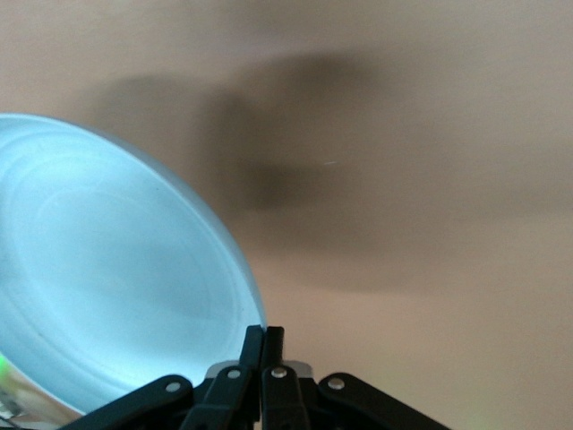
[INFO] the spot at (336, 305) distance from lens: 13.7 inches
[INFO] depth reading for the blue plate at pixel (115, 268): 7.6 inches
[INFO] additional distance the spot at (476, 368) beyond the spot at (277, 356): 8.4 inches
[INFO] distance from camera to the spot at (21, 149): 6.3 inches
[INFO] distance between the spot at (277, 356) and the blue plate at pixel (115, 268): 4.5 inches
